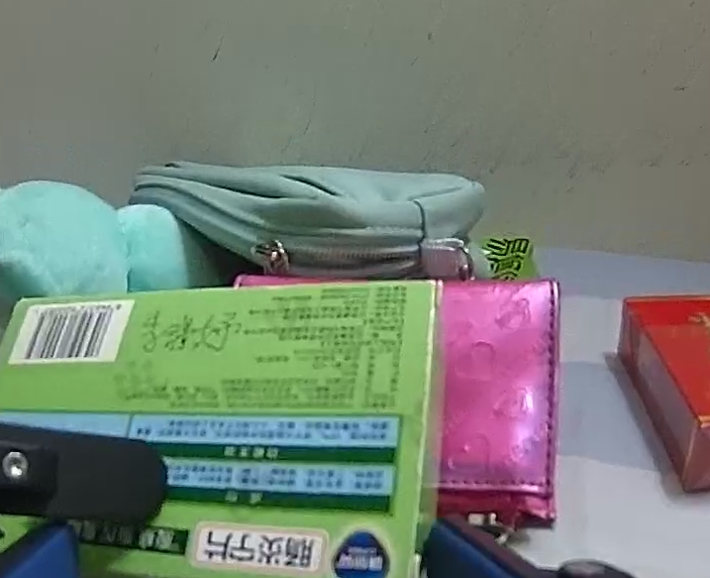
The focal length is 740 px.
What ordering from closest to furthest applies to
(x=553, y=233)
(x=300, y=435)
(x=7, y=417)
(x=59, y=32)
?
(x=300, y=435) < (x=7, y=417) < (x=553, y=233) < (x=59, y=32)

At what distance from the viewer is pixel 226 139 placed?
0.422 metres

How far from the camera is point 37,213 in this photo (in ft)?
0.795

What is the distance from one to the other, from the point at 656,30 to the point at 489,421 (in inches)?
9.05

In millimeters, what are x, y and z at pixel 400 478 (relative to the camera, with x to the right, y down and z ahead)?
(9, 34, 133)

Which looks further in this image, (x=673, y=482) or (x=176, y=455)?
(x=673, y=482)

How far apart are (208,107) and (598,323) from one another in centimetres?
25.1

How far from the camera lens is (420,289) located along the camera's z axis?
0.157 m

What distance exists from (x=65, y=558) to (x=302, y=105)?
1.025 feet

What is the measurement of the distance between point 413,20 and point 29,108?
27.0 cm

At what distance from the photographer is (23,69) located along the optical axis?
447 mm

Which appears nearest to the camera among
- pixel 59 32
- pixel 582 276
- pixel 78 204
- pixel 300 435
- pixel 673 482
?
pixel 300 435

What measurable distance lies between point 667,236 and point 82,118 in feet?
1.169

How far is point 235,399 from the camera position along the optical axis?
15.0cm

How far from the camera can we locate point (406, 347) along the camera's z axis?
0.486 feet

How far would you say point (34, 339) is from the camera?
190 mm

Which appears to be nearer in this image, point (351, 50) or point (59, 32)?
point (351, 50)

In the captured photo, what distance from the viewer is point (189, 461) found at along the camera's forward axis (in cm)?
14.7

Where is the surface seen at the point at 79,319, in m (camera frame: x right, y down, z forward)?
(-0.074, 0.008, 0.191)

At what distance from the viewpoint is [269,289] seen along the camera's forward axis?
165mm

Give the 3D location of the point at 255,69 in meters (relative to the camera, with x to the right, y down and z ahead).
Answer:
(-0.052, -0.122, 0.397)

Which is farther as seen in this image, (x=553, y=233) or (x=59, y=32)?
(x=59, y=32)

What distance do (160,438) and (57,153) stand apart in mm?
377
